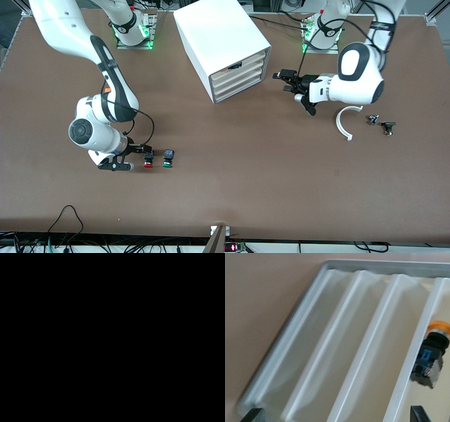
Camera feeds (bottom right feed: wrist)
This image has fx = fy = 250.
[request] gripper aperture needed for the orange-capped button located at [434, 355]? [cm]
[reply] 2.8
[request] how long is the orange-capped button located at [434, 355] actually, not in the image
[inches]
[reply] 3.3
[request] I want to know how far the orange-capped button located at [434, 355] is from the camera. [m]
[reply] 0.289
